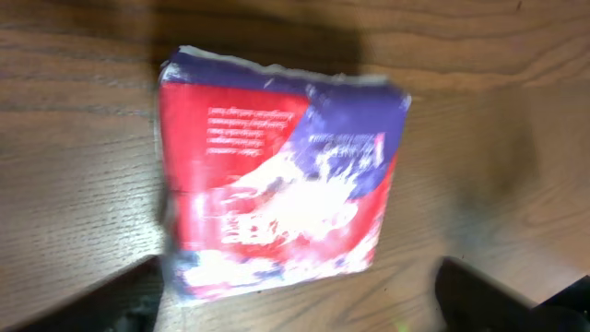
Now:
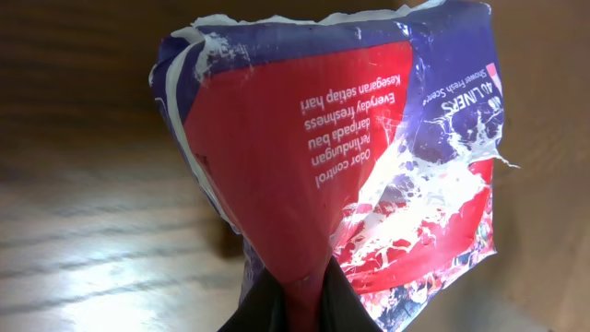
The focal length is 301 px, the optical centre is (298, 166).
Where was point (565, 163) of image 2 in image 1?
out of view
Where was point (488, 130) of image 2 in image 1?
moved
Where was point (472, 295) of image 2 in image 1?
[471, 212]
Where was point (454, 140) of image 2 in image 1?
moved
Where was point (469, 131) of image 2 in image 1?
moved
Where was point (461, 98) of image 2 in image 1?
moved
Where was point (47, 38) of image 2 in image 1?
out of view
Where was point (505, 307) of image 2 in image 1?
[519, 236]
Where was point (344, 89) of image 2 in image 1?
moved
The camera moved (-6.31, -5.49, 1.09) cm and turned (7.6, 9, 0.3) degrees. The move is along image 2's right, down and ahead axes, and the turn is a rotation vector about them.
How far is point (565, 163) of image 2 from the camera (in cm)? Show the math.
In image 1: out of view, so can't triangulate
Estimated depth ≈ 45.9 cm
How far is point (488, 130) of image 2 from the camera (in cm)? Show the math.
In image 1: it moved, so can't triangulate
Estimated depth ≈ 10.8 cm
